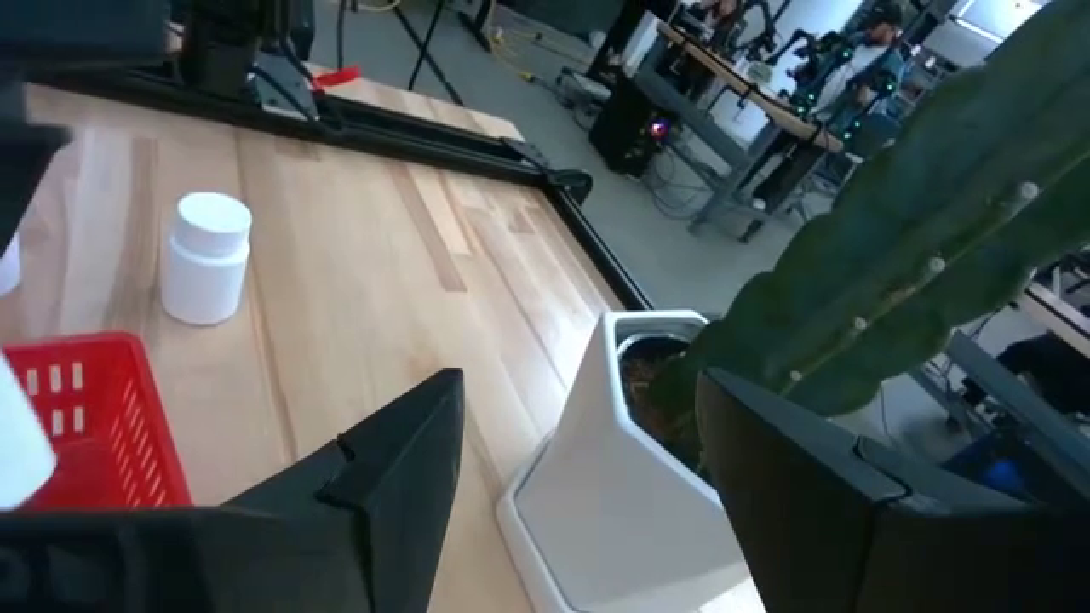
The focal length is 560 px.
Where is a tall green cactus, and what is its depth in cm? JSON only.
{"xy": [963, 210], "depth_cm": 17.9}
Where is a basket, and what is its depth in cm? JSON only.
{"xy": [86, 373], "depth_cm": 23.4}
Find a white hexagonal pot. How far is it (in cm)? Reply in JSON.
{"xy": [622, 545], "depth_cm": 25.2}
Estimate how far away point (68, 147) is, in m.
0.374
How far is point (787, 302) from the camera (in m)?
0.223
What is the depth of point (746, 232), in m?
3.709
